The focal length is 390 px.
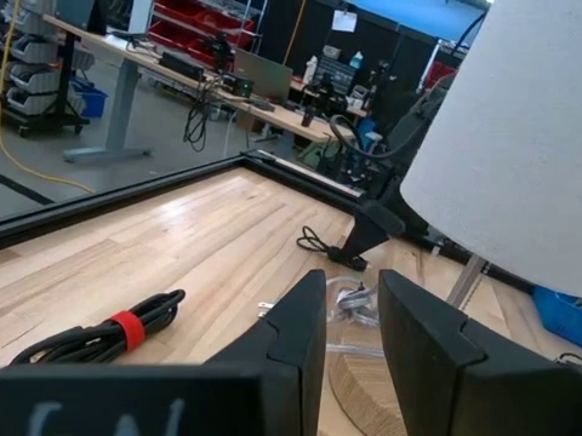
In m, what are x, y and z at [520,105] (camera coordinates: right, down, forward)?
(0.132, -0.064, 0.215)

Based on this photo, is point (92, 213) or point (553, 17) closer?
point (553, 17)

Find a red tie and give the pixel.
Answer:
(130, 328)

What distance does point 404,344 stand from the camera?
0.268ft

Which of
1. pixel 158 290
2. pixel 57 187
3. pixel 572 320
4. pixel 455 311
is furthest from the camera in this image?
pixel 57 187

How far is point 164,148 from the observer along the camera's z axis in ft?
11.036

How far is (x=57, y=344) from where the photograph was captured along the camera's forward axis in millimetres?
267

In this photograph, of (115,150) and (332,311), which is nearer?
(332,311)

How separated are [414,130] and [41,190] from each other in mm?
2258

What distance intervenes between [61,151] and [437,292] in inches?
107.96

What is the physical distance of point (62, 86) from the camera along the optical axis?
2.856 metres

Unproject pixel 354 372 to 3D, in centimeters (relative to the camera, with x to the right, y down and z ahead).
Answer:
(5.3, 12.9, 32.2)

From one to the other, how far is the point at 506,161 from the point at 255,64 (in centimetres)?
240.1

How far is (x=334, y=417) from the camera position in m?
0.313

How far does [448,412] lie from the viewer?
61mm

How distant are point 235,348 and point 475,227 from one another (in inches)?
8.39

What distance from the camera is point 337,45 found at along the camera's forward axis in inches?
180.47

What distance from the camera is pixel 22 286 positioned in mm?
337
